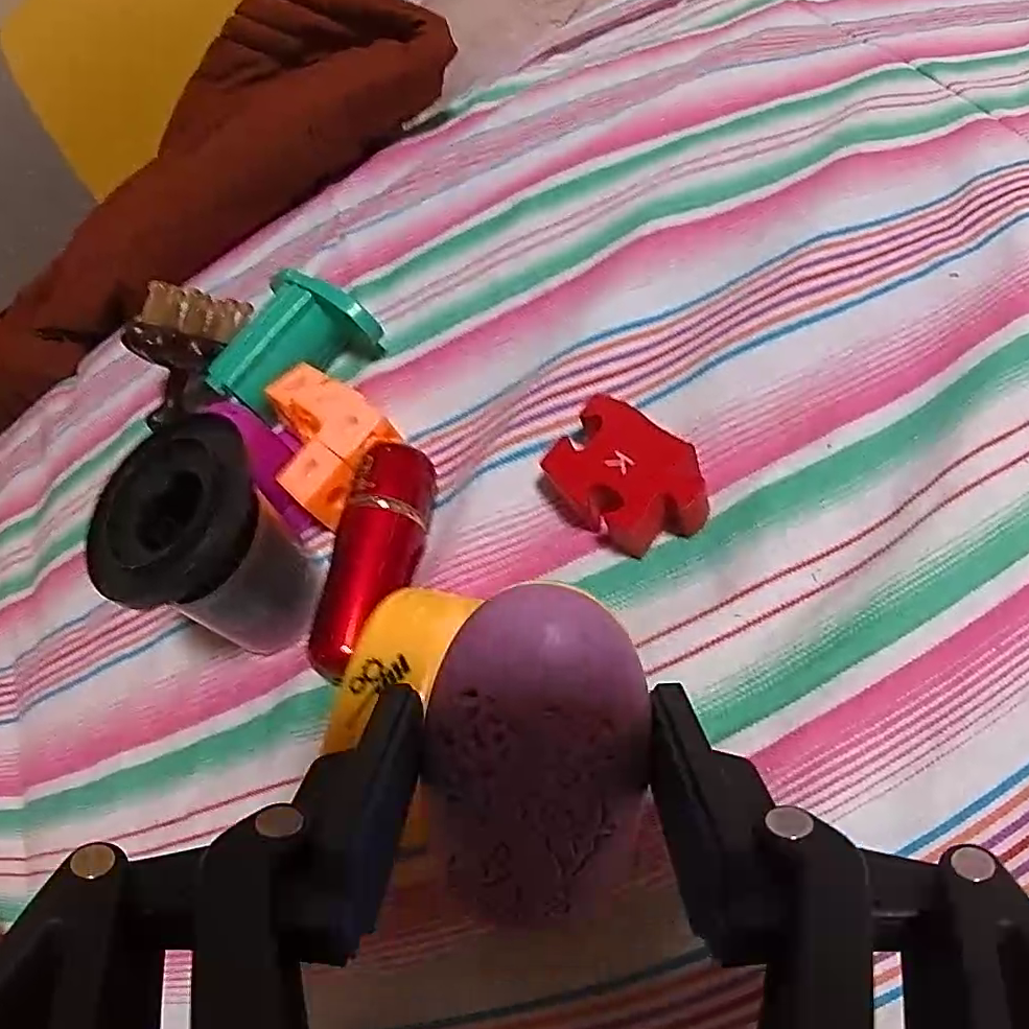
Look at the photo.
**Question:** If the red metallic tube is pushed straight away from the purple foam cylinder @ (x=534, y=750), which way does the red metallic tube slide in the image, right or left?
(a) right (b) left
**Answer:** (b) left

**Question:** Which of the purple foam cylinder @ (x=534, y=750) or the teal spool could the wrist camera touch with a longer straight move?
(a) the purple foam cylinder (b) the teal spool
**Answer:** (b) the teal spool

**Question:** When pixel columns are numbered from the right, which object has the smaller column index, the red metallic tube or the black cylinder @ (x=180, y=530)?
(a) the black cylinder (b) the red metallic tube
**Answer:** (b) the red metallic tube

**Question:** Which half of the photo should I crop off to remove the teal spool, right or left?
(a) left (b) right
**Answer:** (a) left

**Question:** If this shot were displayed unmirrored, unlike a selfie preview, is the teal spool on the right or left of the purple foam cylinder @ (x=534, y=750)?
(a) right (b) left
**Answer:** (b) left

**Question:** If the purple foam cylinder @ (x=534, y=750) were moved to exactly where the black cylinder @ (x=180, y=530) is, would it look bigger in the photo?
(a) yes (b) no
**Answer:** (b) no

